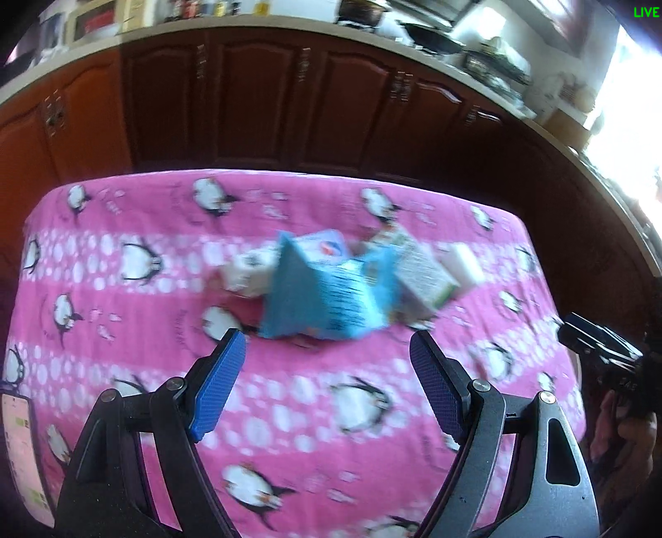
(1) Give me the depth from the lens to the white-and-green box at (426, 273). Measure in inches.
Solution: 10.2
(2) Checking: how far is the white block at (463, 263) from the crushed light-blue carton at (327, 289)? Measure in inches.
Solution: 7.1
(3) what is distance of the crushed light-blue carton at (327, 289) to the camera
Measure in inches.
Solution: 7.6
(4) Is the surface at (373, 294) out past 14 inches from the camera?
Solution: no
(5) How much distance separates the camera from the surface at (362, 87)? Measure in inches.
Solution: 33.4
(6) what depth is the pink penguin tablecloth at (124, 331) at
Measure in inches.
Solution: 6.9
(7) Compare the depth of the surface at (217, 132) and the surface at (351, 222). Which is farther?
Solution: surface at (217, 132)
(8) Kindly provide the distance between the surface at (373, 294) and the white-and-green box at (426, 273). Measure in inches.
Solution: 2.9
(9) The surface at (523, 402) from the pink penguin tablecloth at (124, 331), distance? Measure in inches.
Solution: 11.0
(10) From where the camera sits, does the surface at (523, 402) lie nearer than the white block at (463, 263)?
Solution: yes
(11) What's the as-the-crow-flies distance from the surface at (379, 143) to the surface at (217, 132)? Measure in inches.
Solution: 29.4
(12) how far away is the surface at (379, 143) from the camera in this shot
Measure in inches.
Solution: 43.1
